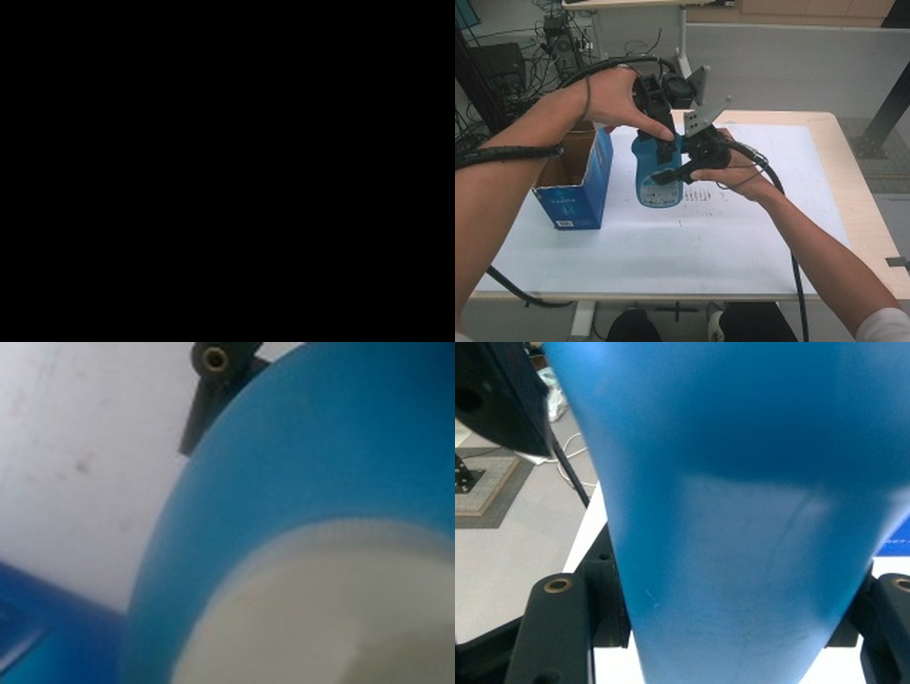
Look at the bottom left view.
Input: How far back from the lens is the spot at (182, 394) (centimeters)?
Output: 33.9 centimeters.
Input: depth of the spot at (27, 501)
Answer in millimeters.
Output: 362 millimeters.
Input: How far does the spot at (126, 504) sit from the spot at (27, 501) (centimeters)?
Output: 6.1 centimeters.
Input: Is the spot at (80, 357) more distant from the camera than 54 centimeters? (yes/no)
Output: No.
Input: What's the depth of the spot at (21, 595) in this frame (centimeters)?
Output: 34.6 centimeters.
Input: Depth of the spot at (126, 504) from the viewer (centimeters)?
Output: 35.7 centimeters.
